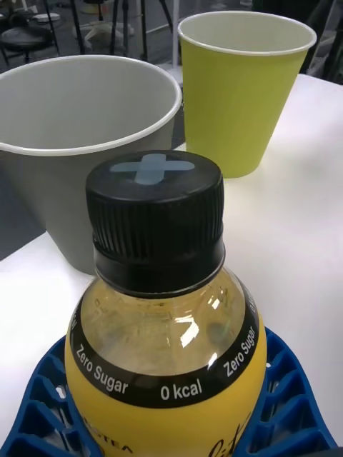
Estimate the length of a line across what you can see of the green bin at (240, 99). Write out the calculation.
True size: about 18.2 cm
Edges: (182, 63), (282, 110)
Apparent size = sqrt((282 - 182)^2 + (110 - 63)^2) = 110 px
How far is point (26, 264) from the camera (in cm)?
41.4
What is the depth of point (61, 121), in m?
0.377
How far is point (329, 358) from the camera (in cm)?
33.6
